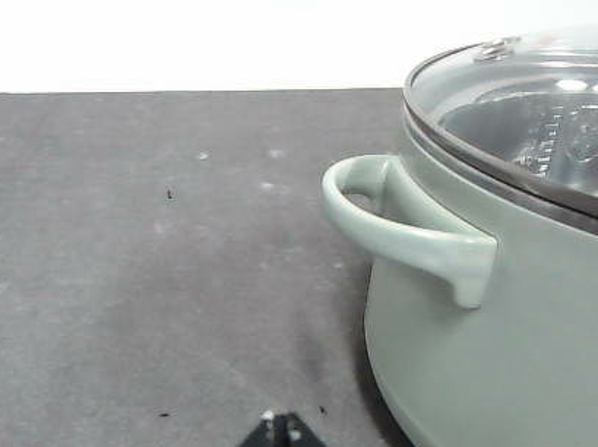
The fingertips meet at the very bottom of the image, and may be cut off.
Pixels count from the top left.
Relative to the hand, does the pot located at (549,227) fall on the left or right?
right
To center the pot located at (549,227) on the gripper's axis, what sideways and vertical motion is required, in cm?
right: 7.3cm, up: 2.7cm
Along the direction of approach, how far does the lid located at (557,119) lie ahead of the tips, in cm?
21.6cm
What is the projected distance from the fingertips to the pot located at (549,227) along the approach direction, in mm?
63mm
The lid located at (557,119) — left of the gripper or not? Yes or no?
no
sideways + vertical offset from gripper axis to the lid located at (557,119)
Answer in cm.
right: 13.3cm, up: 4.2cm
